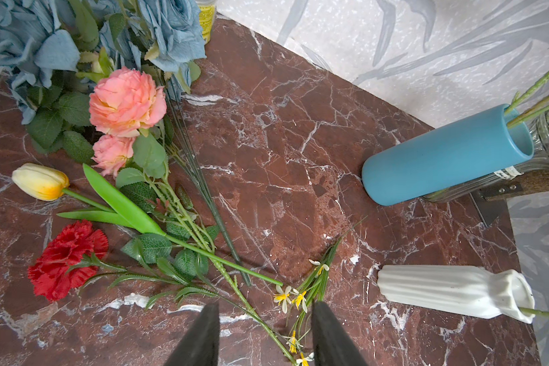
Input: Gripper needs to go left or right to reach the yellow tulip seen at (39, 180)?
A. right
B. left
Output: B
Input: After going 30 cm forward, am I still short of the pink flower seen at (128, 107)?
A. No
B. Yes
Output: A
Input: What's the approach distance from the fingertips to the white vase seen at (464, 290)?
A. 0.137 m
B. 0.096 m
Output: A
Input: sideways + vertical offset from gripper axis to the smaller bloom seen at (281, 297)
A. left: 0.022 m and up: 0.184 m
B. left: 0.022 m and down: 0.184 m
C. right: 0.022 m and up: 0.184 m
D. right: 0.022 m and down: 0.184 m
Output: D
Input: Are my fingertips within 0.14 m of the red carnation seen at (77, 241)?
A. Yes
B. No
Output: B
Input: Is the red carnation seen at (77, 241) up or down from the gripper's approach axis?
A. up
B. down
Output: B
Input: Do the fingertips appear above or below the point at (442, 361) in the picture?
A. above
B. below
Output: A
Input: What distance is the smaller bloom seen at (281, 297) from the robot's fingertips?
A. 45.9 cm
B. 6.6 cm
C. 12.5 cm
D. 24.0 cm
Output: D
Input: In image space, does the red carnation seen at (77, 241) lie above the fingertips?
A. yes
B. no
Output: A
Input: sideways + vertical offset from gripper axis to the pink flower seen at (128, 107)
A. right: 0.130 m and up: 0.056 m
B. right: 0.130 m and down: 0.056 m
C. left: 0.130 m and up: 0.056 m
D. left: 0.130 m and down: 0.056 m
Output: C
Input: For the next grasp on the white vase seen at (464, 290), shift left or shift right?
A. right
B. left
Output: A
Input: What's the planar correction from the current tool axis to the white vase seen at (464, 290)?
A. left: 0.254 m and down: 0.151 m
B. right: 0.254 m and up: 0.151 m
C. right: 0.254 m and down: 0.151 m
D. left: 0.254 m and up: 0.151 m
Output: C
